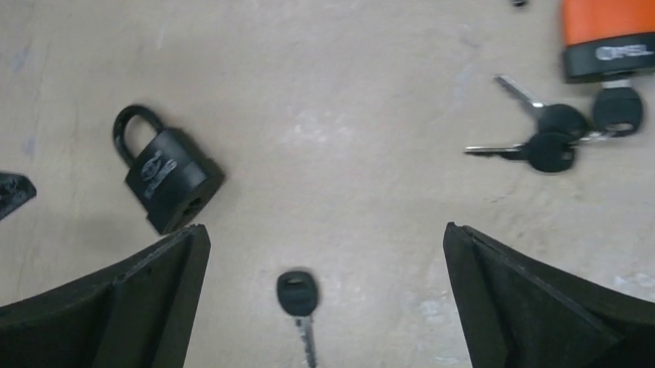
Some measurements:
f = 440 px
Question: In the frame, is the black-headed key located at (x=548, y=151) to the right or to the left of the padlock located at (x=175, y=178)?
Answer: right

Question: Suppose the gripper extends 4 cm forward. Do the fingertips end up short of the point level with the black-headed key?
Answer: yep

Question: fingertips short of the padlock after moving the gripper 20 cm forward?
Answer: nope

